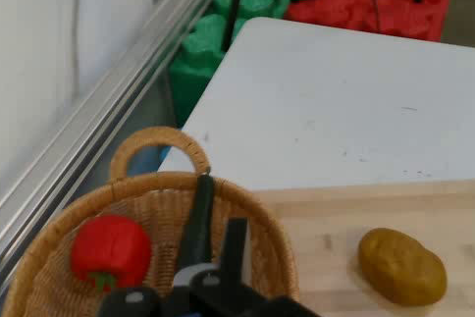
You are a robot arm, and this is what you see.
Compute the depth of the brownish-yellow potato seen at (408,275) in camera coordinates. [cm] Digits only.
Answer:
57
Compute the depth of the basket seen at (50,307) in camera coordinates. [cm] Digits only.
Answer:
59
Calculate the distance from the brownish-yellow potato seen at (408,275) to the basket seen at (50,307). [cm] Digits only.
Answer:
35
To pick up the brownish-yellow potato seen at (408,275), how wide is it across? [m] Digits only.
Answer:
0.06
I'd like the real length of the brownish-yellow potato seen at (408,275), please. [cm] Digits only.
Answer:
9
